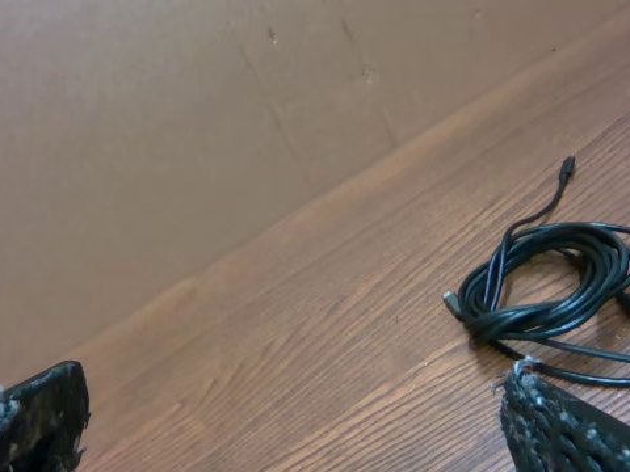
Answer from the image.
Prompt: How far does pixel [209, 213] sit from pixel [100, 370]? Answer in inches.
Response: 9.6 inches

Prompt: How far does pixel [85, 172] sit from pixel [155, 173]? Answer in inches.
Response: 3.3 inches

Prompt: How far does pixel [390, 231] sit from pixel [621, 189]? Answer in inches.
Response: 8.2 inches

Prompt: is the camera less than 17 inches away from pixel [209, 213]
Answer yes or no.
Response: no

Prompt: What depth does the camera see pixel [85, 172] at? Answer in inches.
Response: 20.9 inches

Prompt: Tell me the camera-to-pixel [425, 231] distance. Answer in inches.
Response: 17.3 inches

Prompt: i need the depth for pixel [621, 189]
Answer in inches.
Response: 14.2 inches

